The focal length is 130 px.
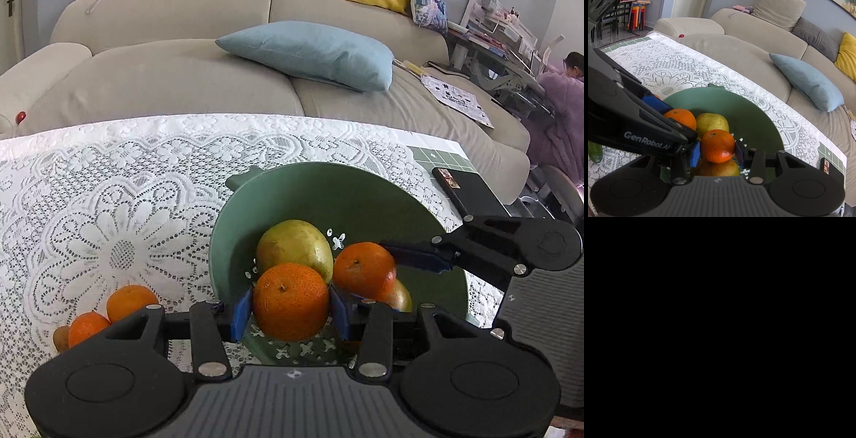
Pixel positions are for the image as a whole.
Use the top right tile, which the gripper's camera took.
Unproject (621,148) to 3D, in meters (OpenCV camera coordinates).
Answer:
(-0.048, 0.019, 0.047)

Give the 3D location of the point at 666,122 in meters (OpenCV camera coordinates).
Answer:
(-0.039, 0.010, 0.087)

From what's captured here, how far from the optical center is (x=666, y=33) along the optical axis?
0.73 meters

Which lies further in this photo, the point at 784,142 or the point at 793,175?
the point at 784,142

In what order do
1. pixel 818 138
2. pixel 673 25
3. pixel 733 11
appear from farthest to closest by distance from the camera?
pixel 733 11
pixel 673 25
pixel 818 138

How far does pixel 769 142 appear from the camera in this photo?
0.659 feet

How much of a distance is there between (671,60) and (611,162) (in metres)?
0.39

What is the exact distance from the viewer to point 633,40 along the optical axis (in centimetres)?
51.9

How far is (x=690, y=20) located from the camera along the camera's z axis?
0.87 meters

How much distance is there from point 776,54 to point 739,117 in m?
0.58

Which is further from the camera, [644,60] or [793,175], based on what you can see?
[644,60]

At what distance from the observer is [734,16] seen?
1053mm

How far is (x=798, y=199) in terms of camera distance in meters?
0.04

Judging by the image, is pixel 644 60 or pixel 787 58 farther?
pixel 787 58

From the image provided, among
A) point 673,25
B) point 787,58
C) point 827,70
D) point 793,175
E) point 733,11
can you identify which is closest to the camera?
point 793,175

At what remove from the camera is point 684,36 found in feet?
2.43

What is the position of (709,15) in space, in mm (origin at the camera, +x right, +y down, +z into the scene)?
(-144, -1179, 1339)

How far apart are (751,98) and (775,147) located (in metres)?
0.23

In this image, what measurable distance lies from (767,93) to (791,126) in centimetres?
15.3

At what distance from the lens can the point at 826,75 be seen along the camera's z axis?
0.83m

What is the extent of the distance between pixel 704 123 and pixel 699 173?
0.260 feet

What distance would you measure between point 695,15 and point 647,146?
319.1cm

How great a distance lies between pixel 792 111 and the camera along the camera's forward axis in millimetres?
423
